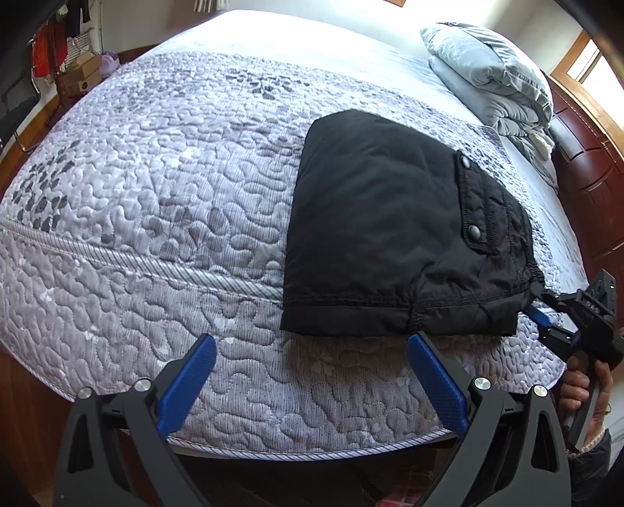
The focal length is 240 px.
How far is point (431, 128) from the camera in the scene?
19.36 inches

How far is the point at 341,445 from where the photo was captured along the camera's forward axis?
0.17 meters

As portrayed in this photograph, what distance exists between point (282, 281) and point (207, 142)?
0.661 ft

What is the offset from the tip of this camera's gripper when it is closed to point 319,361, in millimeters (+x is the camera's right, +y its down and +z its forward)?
(7, 47, 61)

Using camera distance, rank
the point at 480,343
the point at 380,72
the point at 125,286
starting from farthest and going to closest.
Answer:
the point at 380,72
the point at 480,343
the point at 125,286

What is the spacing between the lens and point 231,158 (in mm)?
248

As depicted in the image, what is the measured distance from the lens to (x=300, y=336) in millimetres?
198

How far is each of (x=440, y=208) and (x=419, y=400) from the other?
0.19 m

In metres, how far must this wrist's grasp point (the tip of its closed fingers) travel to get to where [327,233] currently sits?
0.07

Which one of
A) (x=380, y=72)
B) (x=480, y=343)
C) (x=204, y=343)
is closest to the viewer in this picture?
(x=204, y=343)

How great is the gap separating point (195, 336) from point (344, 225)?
0.15 metres

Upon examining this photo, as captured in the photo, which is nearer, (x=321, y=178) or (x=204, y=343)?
(x=204, y=343)

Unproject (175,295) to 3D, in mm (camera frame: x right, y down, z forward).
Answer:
(-116, 26, 179)

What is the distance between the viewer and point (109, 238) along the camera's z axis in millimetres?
175

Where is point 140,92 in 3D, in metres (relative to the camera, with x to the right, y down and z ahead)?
(-0.327, -0.329, 0.279)

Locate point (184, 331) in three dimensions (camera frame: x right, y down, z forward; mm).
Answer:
(-103, 54, 170)

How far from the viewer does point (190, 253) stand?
0.20m

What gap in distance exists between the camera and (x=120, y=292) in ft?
0.54

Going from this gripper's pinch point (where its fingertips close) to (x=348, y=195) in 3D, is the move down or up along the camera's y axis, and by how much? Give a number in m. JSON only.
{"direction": "up", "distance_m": 0.088}

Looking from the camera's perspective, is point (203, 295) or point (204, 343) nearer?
point (204, 343)

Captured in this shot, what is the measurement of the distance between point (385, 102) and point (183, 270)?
596mm

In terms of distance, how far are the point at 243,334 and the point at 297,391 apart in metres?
0.06

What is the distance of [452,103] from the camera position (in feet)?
2.17

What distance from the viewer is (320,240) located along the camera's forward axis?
0.17 meters

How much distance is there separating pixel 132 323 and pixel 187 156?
194 millimetres

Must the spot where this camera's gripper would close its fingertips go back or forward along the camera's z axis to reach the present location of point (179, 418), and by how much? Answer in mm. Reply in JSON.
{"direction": "back", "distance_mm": 67}

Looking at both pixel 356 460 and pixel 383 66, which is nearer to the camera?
pixel 356 460
